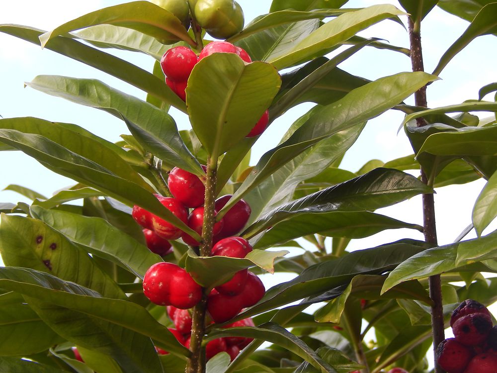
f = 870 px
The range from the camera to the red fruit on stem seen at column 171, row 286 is 610 mm.
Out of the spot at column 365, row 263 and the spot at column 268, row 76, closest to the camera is the spot at column 268, row 76.
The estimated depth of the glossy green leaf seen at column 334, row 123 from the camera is 627 mm.
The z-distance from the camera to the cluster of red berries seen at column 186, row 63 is 613 mm.
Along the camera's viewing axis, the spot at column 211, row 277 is 591 mm out.
